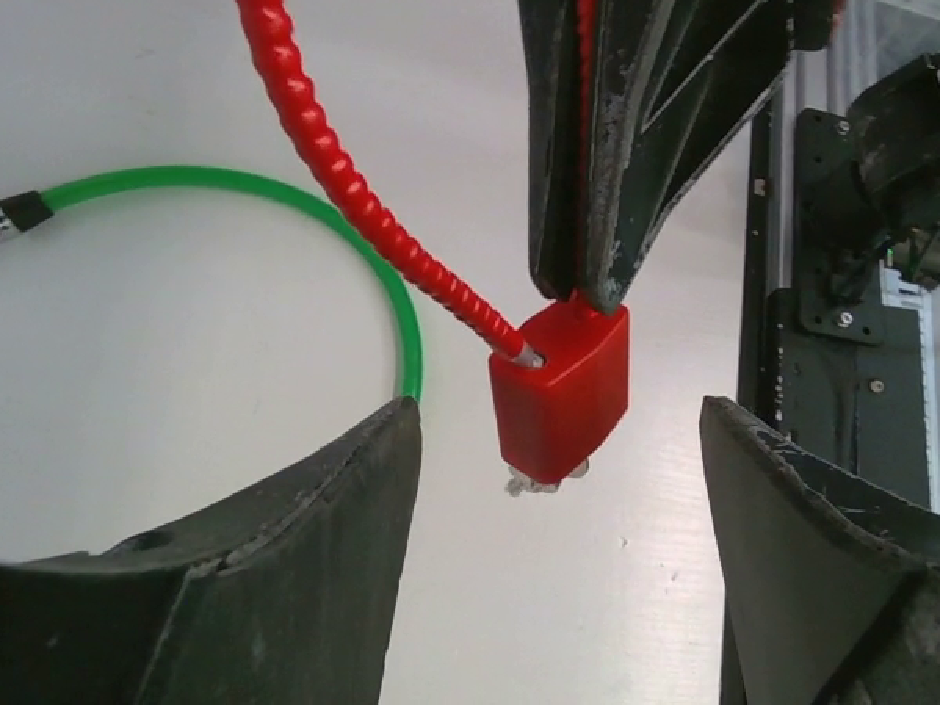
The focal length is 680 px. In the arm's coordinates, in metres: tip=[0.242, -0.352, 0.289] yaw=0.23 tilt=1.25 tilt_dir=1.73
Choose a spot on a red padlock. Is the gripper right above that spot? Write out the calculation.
Red padlock: pixel (561, 400)
Where the gripper would land: (560, 411)
Error right in the picture: about -0.002 m
Error up in the picture: about -0.001 m
Picture right, in the arm's axes = (cos(yaw), sin(yaw)) = (cos(0.23), sin(0.23)) = (0.974, 0.228)
Picture up, in the arm's axes = (-sin(yaw), cos(yaw)) = (-0.228, 0.974)
Move = error right * picture right + error up * picture up = -0.002 * (0.974, 0.228) + (-0.001) * (-0.228, 0.974) = (-0.002, -0.001) m
New position = tip + move = (0.242, -0.352) + (-0.002, -0.001) = (0.240, -0.353) m
Distance to move = sqrt((-0.002)^2 + (-0.001)^2) = 0.002 m
Lined up (within 0.02 m)? 0.002 < 0.02, so yes
